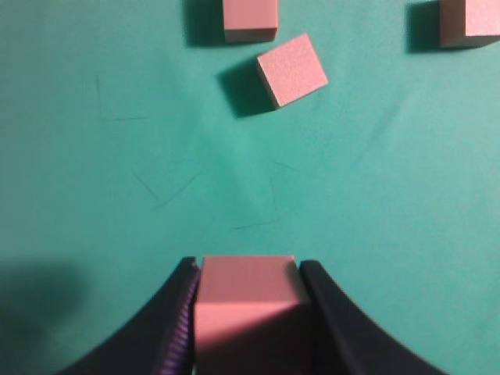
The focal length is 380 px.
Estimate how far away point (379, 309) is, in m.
0.251
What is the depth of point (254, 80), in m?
0.238
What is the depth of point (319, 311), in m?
0.093
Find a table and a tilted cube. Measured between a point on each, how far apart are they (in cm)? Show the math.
Table: pixel (94, 196), depth ≈ 24.1 cm
Tilted cube: pixel (293, 69), depth ≈ 20.8 cm
Difference in the image plane ≈ 14.0 cm
Depth difference = 24.1 - 20.8 = 3.3 cm
Straight-line distance = √(difference in the image plane² + depth difference²) = √(14.0² + 3.3²) = 14.4 cm
